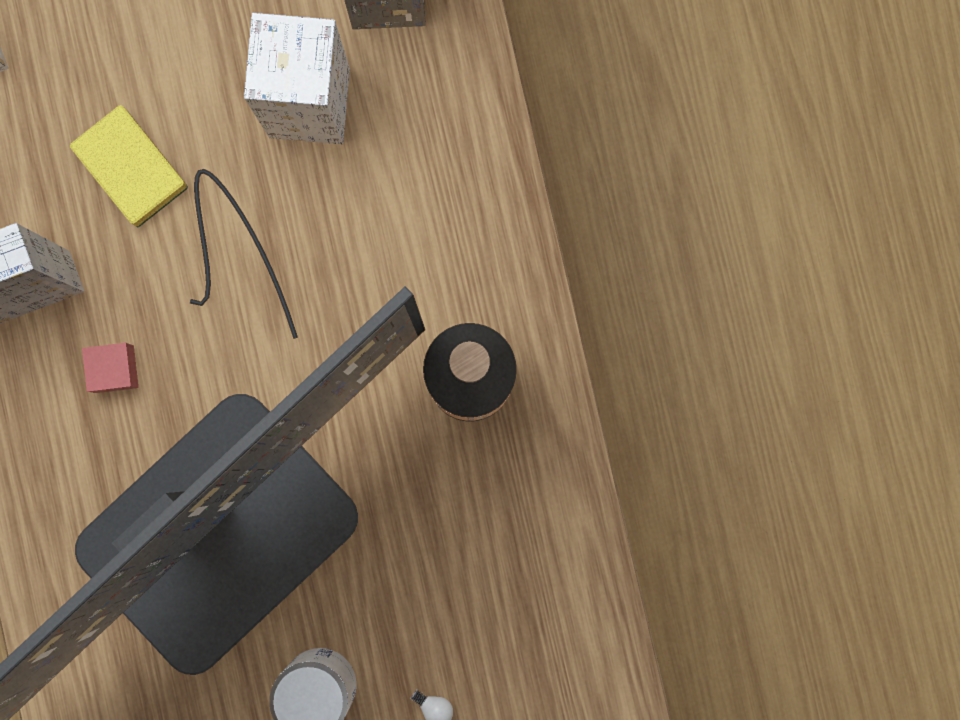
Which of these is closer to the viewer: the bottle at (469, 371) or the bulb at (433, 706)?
The bottle sits closer.
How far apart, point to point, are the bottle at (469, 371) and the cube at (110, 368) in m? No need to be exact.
It comes to 0.4 m.
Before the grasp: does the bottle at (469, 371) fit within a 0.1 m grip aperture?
Yes.
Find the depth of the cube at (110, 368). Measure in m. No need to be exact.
About 1.6 m from the camera.
